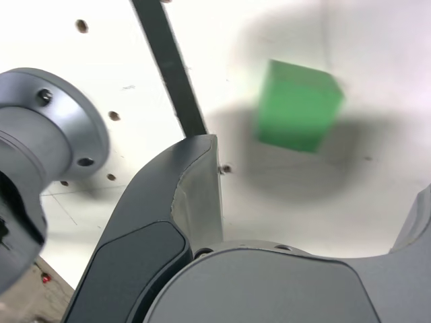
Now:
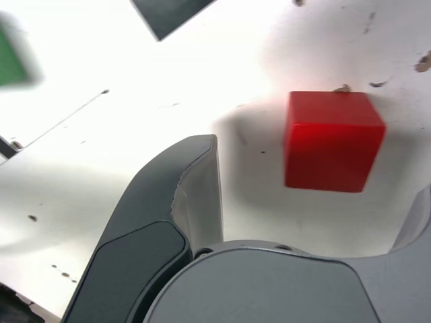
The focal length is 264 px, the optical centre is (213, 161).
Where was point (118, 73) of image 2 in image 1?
[393, 151]
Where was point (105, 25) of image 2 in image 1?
[419, 119]
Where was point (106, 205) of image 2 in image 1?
[269, 232]
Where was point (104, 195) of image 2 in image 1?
[277, 225]
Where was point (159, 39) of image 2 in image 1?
out of view
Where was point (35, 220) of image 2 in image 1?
hidden
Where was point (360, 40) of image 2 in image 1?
out of view
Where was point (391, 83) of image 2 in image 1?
out of view
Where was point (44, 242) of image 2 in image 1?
hidden
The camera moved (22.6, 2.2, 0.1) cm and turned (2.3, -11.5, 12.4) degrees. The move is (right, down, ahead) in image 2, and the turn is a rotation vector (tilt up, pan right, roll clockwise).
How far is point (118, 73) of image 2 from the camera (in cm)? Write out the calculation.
Same point in image 1: (393, 151)
Lens distortion: small
Without the rotation = (393, 151) rotated by (-2.3, 11.5, -12.4) degrees = (476, 109)
Shift in x = 476 - 118 = 358 px
Pixels from centre = 476 - 213 = 263 px
Depth = (focal length * move right - pixels from centre * move ahead) / shift = (264 * 22.6 - 263 * 0.1) / 358 = (5966.4 - 26.3) / 358 = 5940.1 / 358 = 16.6 cm
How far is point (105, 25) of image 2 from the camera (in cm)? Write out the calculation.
Same point in image 1: (419, 119)
Lens distortion: small
Without the rotation = (419, 119) rotated by (-2.3, 11.5, -12.4) degrees = (501, 64)
Shift in x = 501 - 105 = 396 px
Pixels from centre = 501 - 213 = 288 px
Depth = (focal length * move right - pixels from centre * move ahead) / shift = (264 * 22.6 - 288 * 0.1) / 396 = (5966.4 - 28.8) / 396 = 5937.6 / 396 = 15.0 cm
